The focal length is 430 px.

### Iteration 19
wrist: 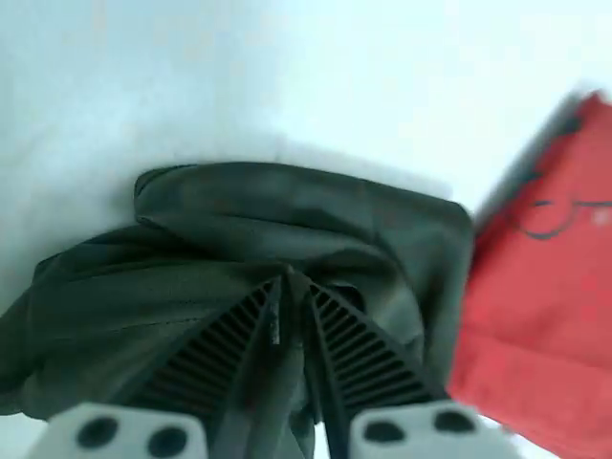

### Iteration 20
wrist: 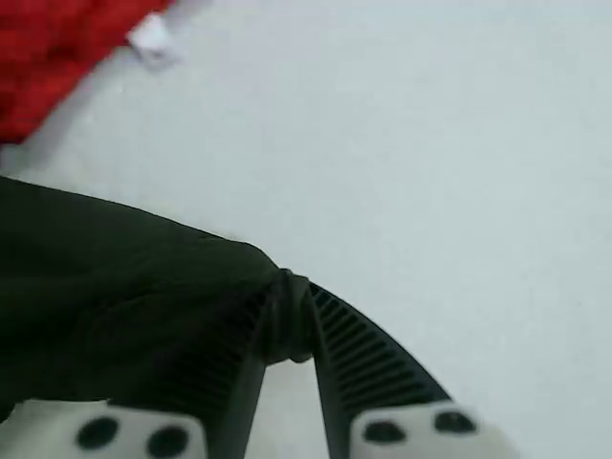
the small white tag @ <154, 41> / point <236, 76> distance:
3.4 cm
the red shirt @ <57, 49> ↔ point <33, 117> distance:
3.1 cm
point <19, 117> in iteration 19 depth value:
17.0 cm
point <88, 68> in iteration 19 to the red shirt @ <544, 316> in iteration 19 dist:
21.1 cm
